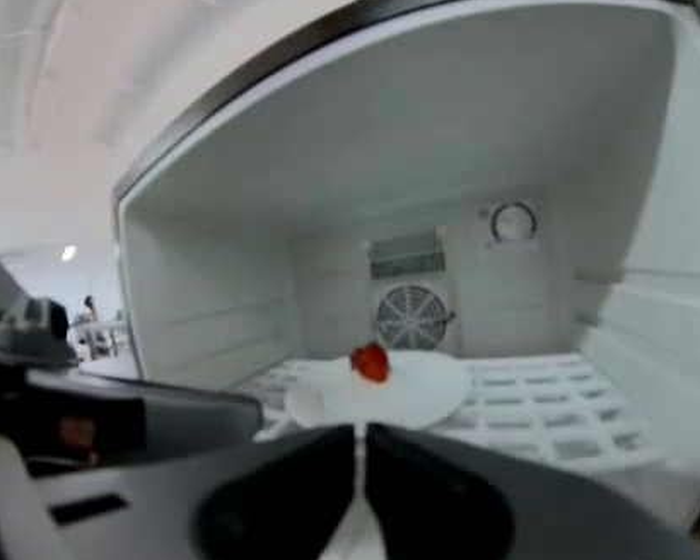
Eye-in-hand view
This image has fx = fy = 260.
1. How much more distant from the viewpoint is the spot at (526, 275) than the spot at (169, 408)?
(A) 9 cm
(B) 16 cm
(B) 16 cm
2. does the spot at (359, 210) exceed 60 cm in distance from the camera
(A) Yes
(B) No
(B) No
3. How far from the camera would you say the spot at (332, 180) is?
(A) 11 cm
(B) 20 cm
(C) 7 cm
(D) 35 cm
(B) 20 cm
4. Please report the distance between the lens and the spot at (395, 214).
(A) 15 cm
(B) 7 cm
(C) 56 cm
(D) 29 cm
(D) 29 cm
5. Estimate the camera's range to the spot at (234, 429).
(A) 27 cm
(B) 47 cm
(C) 9 cm
(D) 16 cm
(C) 9 cm
6. From this vantage point, how far off is the spot at (197, 169)?
(A) 22 cm
(B) 31 cm
(C) 15 cm
(D) 45 cm
(C) 15 cm
